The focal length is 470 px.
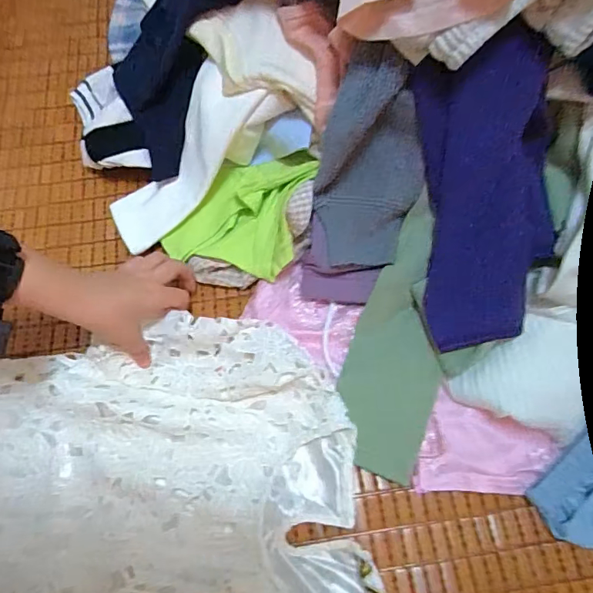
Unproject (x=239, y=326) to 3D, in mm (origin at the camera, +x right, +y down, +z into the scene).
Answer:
(-59, 31, 480)

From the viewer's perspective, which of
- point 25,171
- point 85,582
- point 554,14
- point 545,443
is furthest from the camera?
point 25,171

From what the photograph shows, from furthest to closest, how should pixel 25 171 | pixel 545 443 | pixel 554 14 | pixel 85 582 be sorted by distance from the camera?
1. pixel 25 171
2. pixel 545 443
3. pixel 85 582
4. pixel 554 14

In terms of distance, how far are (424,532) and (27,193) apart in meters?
0.596

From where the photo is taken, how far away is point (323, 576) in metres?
0.419

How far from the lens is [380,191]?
47.7 centimetres

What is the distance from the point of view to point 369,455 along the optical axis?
1.517ft

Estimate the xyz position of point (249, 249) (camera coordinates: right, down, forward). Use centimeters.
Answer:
(-5.1, -5.1, 50.8)

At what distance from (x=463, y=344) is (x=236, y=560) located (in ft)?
0.956

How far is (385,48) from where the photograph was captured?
16.81 inches

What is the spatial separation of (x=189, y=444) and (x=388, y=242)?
287mm

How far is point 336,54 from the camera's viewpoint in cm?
45.1

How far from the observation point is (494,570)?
42.4cm

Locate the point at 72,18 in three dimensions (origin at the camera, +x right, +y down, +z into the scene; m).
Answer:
(-0.338, -0.420, 0.707)

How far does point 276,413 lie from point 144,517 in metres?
0.155

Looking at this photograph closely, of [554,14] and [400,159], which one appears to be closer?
[554,14]

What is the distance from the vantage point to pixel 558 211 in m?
0.449

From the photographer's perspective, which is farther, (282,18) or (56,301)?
(282,18)

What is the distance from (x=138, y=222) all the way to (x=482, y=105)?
0.388 metres

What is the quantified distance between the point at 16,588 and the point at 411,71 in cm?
57.2

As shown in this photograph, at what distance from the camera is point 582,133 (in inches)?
16.61

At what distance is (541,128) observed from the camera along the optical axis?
43.2cm

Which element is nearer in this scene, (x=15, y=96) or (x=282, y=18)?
(x=282, y=18)
